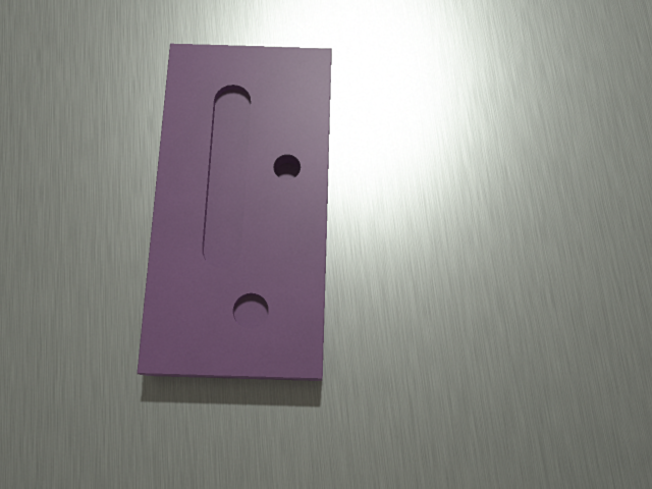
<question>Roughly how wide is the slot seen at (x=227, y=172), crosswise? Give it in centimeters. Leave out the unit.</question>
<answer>1.7</answer>
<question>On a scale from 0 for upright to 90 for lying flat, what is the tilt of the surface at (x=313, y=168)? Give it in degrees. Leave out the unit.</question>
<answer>90</answer>
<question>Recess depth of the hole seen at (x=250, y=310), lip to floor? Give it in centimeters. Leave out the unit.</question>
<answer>0.5</answer>
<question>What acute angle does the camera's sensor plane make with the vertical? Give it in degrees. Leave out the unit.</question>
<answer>76</answer>
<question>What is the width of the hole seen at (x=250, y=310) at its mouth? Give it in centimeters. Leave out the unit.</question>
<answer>1.5</answer>
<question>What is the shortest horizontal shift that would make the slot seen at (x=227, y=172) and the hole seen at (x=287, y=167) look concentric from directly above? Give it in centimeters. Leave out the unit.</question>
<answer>2.7</answer>
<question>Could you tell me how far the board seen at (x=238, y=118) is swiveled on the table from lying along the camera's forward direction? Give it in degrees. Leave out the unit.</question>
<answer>1</answer>
